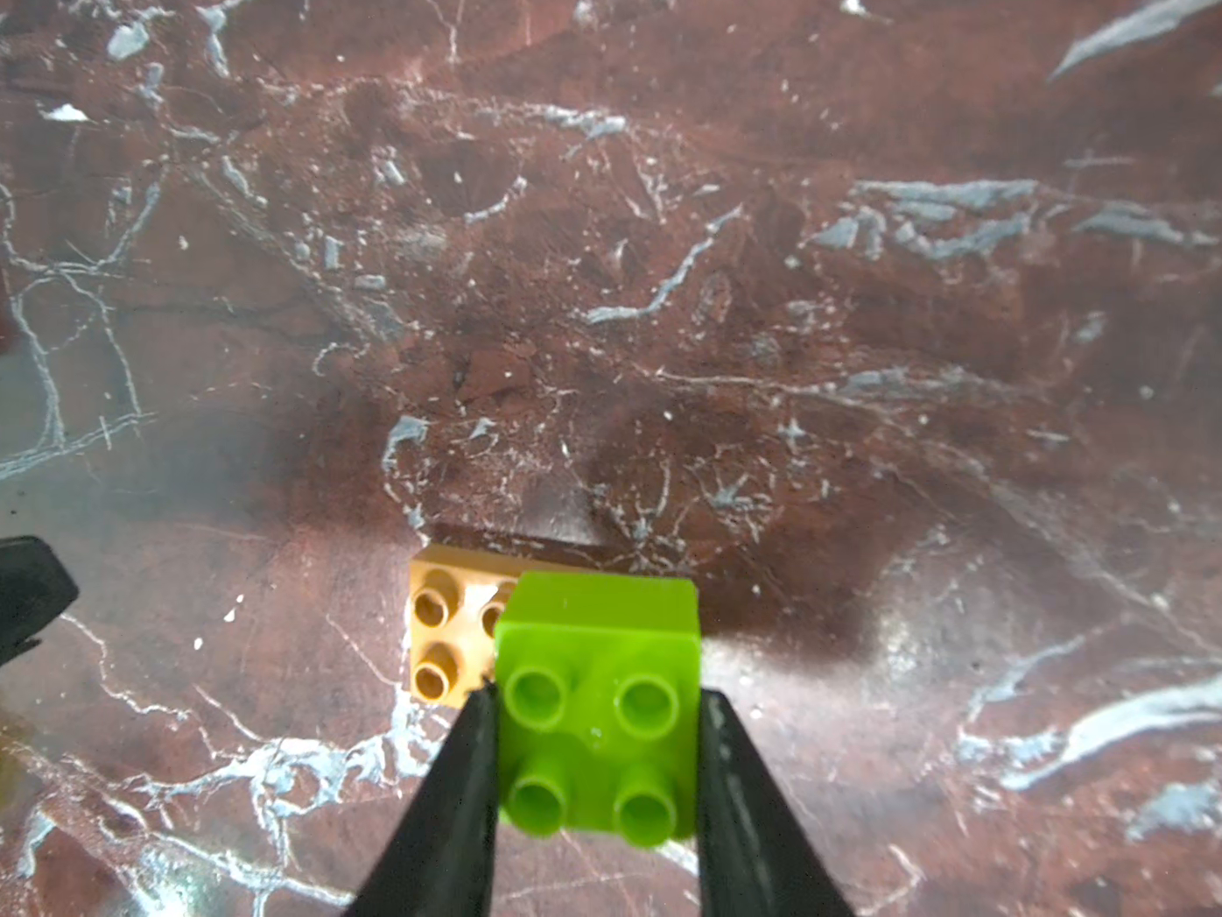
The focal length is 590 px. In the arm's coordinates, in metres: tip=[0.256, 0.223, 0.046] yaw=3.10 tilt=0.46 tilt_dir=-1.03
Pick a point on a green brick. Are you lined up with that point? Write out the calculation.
Green brick: pixel (600, 629)
Going straight down, the gripper lands at: (597, 718)
Error right in the image ≈ 0.001 m
Error up in the image ≈ 0.016 m
Image right, in the arm's axes = (cos(yaw), sin(yaw)) = (cos(3.10), sin(3.10)) = (-0.999, 0.042)
Image up, in the arm's axes = (-sin(yaw), cos(yaw)) = (-0.042, -0.999)
Move = error right × image right + error up × image up = 0.001 × (-0.999, 0.042) + 0.016 × (-0.042, -0.999) = (-0.002, -0.016) m
Target = tip + move = (0.256, 0.223) + (-0.002, -0.016) = (0.254, 0.207) m
Length of the move = √((-0.002)² + (-0.016)²) = 0.016 m
Lined up (within 0.02 m)? 0.016 < 0.02, so yes
